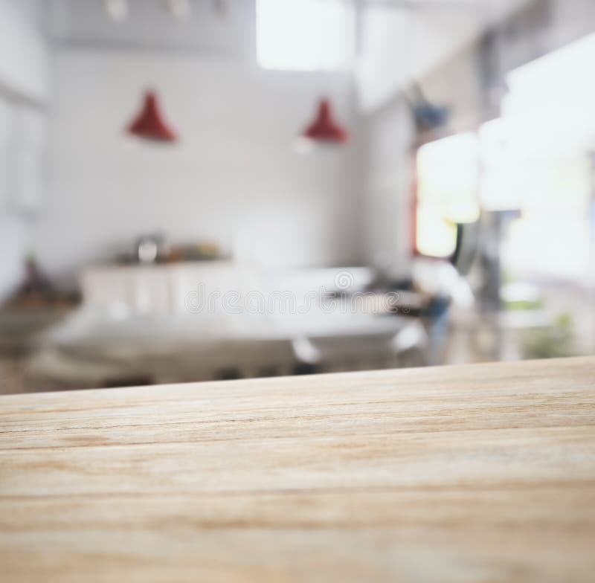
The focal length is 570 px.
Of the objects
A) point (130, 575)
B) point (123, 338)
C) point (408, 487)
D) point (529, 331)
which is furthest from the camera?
point (529, 331)

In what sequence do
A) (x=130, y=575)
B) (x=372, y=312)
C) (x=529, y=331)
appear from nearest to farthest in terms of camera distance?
(x=130, y=575) < (x=372, y=312) < (x=529, y=331)

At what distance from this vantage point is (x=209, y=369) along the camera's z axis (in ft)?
7.39

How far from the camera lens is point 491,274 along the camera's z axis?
3.73m

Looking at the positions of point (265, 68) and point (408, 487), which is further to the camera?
point (265, 68)

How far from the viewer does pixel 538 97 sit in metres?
3.14

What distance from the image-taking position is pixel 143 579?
218 millimetres

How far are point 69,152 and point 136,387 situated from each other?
6202 millimetres

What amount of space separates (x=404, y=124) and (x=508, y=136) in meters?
1.85

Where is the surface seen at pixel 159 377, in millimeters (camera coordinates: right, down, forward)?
(-539, 336, 2230)

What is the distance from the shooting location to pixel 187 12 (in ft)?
19.5

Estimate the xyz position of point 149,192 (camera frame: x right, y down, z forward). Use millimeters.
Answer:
(-1611, -1078, 6199)

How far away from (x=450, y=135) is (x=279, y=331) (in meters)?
2.66

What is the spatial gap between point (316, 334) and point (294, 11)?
4.80m

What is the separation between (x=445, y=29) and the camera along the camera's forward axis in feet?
13.8

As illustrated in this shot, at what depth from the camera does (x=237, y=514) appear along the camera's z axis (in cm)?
26

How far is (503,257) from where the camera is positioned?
3.65 meters

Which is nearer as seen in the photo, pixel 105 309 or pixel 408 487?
pixel 408 487

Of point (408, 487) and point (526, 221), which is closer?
point (408, 487)

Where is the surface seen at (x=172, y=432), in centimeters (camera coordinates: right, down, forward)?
(-8, 9, 36)

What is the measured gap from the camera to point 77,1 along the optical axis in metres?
5.86

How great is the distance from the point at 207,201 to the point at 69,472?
6168mm

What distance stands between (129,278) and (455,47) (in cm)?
312
